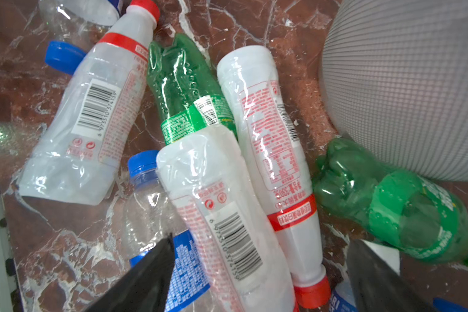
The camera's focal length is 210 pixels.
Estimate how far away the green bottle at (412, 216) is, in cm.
15.9
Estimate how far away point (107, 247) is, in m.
0.190
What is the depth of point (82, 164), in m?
0.157
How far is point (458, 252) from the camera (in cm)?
15.2
